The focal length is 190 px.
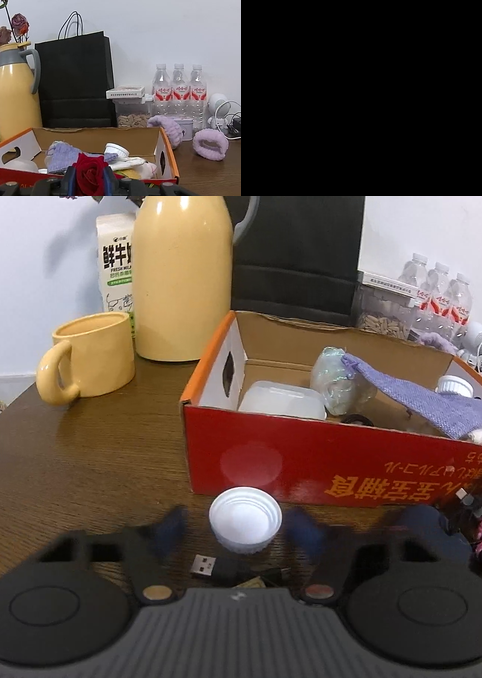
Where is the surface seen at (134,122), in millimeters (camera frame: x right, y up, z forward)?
(40, -71, 553)

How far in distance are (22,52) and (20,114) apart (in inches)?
7.02

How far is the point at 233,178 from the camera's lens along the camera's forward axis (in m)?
0.301

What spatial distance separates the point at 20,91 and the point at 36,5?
0.440 meters

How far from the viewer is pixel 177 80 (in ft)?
2.060

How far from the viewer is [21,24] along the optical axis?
0.502 m

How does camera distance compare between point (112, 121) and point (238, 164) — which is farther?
point (112, 121)

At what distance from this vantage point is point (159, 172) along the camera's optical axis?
31.7 cm

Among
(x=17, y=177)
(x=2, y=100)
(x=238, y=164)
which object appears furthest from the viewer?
(x=2, y=100)

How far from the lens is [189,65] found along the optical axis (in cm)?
64.1

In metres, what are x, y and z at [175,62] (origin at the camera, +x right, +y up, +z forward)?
(0.195, 0.127, 0.647)

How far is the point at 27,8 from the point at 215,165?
86.3 cm

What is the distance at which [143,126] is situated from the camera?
1.795 ft

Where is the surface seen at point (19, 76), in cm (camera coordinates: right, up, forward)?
(-27.1, 6.6, 47.0)

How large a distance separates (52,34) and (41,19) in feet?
0.305

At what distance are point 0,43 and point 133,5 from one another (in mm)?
473

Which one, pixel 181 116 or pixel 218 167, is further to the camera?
pixel 181 116

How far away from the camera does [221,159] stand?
1.235ft

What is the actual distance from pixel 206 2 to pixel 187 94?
365 mm

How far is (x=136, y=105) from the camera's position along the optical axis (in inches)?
21.51

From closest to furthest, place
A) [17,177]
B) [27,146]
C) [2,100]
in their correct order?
[17,177] → [27,146] → [2,100]

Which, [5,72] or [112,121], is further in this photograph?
[112,121]

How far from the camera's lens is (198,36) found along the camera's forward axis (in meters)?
0.625
